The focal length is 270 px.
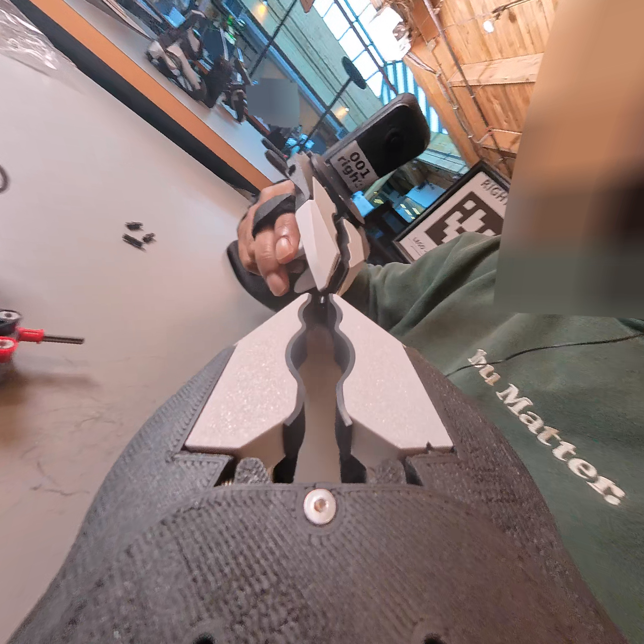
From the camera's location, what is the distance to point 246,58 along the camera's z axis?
160.21 inches

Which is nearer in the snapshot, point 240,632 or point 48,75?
point 240,632

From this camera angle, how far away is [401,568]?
0.141ft

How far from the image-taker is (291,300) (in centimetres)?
35.6

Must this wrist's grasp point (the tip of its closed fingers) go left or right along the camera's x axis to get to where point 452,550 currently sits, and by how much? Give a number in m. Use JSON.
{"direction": "right", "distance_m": 0.022}

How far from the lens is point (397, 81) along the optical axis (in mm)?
4861

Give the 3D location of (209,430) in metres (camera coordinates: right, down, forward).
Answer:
(-0.028, 0.027, 0.068)

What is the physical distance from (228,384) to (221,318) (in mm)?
192

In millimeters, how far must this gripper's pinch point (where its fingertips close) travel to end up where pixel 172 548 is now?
122

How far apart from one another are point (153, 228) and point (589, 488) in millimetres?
410

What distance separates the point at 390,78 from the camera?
4.818 metres

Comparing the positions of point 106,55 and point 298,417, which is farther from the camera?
point 106,55

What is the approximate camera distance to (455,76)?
4.110 m

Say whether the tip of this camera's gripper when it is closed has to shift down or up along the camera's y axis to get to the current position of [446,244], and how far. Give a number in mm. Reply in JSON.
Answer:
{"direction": "up", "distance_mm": 99}

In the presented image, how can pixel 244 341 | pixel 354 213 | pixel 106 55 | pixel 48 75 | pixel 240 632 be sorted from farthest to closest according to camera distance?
pixel 106 55
pixel 48 75
pixel 354 213
pixel 244 341
pixel 240 632

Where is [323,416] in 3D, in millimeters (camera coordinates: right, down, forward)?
(1, 93, 266)

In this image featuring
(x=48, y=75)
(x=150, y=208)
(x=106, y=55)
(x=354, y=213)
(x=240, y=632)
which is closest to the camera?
(x=240, y=632)

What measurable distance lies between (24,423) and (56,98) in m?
0.422

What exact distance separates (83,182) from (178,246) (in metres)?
0.092

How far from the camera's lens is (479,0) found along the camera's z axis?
10.746 feet

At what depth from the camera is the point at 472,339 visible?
0.280 metres

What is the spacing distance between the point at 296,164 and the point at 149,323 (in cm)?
15.6

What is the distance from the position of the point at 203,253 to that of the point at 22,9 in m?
0.499

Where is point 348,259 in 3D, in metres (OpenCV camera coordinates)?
(0.017, -0.040, 0.175)

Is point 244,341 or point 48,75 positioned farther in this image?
point 48,75

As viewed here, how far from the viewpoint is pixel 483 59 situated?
381.7 centimetres

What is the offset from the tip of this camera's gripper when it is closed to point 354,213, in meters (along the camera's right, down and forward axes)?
(0.029, -0.082, 0.088)
